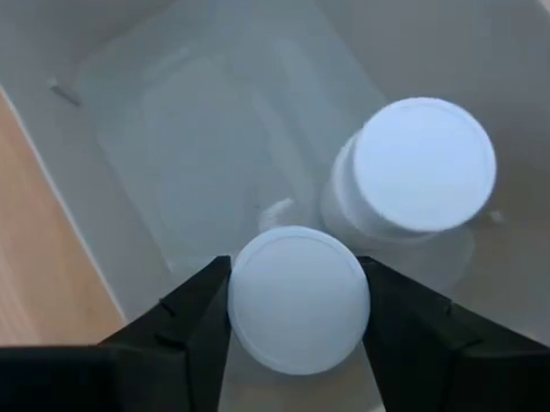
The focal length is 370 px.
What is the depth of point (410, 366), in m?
0.074
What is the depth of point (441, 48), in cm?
13.4
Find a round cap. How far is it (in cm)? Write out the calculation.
Pixel: (297, 287)
Opposite edges: (299, 227), (299, 373)
Apparent size = 373 - 227 = 146 px
Physical size: about 3.3 cm
Depth = focal length * physical size / apparent size = 370 * 3.3 / 146 = 8.4 cm
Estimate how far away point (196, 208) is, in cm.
17.0
